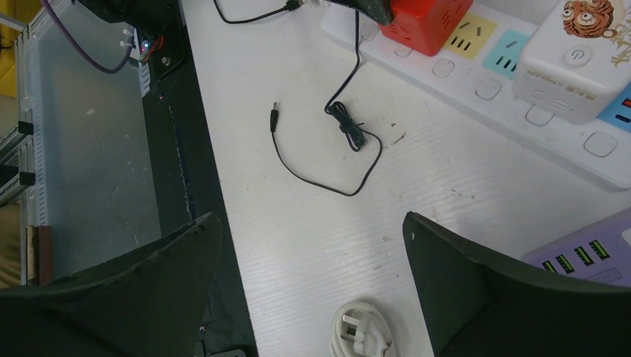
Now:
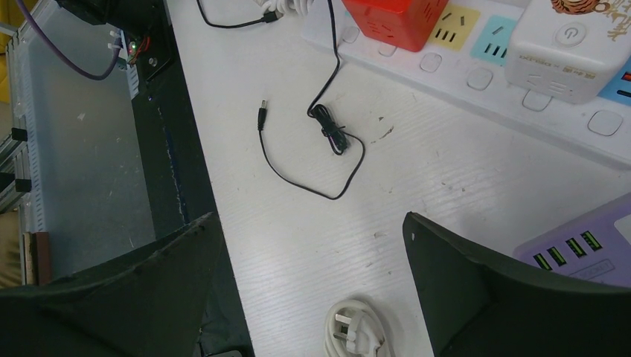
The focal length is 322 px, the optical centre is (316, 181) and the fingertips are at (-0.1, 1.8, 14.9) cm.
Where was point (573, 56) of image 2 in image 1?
[577, 77]
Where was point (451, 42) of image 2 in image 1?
[465, 51]
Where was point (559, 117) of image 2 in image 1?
[559, 134]
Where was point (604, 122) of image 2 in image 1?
[600, 143]
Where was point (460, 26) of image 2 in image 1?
[476, 36]
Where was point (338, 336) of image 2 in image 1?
[345, 337]
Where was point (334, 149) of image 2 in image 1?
[351, 146]
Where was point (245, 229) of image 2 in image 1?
[254, 229]
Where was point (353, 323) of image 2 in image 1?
[362, 325]
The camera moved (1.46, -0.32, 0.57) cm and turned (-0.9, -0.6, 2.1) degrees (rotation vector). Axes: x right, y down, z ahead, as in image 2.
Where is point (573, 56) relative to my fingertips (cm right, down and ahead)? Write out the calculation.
Same point in image 1: (577, 77)
Lens distortion: small
With the camera's turn undone = (577, 77) rotated by (0.9, 0.6, -2.1) degrees = (580, 61)
Disparity in x = 580 − 573 = 7 px, too small to triangulate
Estimated depth ≈ 17.6 cm
Right of the camera ≈ 14.3 cm
Down from the camera ≈ -6.9 cm
Offset = (right, down, depth) − fingertips = (14.3, -6.9, 17.6) − (-0.1, 1.8, 14.9) = (14.4, -8.7, 2.7) cm
Between the fingers? no
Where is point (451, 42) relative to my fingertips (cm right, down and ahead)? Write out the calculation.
Same point in image 1: (465, 51)
Lens distortion: small
With the camera's turn undone = (465, 51) rotated by (0.9, 0.6, -2.1) degrees = (465, 39)
Disparity in x = 465 − 451 = 14 px
Pixels from centre = 465 − 316 = 149 px
Depth = (focal length × move right − pixels from centre × move ahead) / disparity = (322 × 1.46 − 149 × 0.57) / 14 = (470.12 − 84.93) / 14 = 385.19 / 14 = 27.5 cm
Right of the camera = (x − centre x) × depth / focal length = (451 − 316) × 27.5 / 322 = 11.5 cm
Down from the camera = (y − centre y) × depth / focal length = (42 − 181) × 27.5 / 322 = -11.9 cm
Offset = (right, down, depth) − fingertips = (11.5, -11.9, 27.5) − (-0.1, 1.8, 14.9) = (11.6, -13.7, 12.6) cm
Between the fingers? no
